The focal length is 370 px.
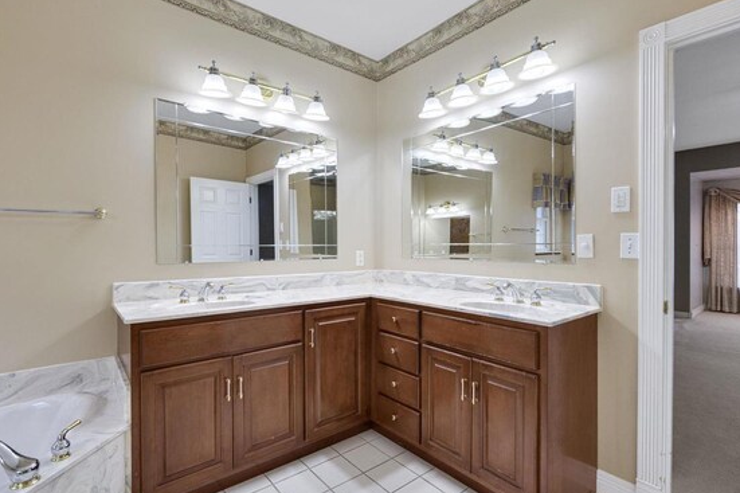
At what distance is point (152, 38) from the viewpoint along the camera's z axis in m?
2.03

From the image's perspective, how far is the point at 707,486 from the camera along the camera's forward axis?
1.81m

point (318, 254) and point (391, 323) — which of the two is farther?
point (318, 254)

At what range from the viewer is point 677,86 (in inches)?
130

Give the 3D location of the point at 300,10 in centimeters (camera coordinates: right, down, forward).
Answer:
(-44, -148, 233)

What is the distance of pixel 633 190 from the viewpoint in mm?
1729

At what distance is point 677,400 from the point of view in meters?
2.83

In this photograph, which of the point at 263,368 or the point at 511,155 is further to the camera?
the point at 511,155

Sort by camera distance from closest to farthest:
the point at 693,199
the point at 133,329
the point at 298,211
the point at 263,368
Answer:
the point at 133,329
the point at 263,368
the point at 298,211
the point at 693,199

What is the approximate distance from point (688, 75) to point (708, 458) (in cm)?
280

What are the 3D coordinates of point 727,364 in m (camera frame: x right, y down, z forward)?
(3.46, 1.15, 3.68)

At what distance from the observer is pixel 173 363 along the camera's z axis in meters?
1.60

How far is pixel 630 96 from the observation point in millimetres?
1750

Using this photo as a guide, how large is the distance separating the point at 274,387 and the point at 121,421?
2.26 feet

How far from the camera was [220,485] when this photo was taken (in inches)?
69.6

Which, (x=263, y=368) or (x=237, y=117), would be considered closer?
(x=263, y=368)

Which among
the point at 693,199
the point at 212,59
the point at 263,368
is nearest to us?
the point at 263,368

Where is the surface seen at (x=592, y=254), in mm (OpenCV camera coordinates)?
(1099, 41, 1862)

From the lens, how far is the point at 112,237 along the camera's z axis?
1.88m

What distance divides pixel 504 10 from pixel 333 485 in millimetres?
2783

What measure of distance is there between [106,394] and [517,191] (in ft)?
7.84

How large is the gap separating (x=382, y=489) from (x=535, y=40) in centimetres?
246

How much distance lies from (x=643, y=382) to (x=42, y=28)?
3.21 m
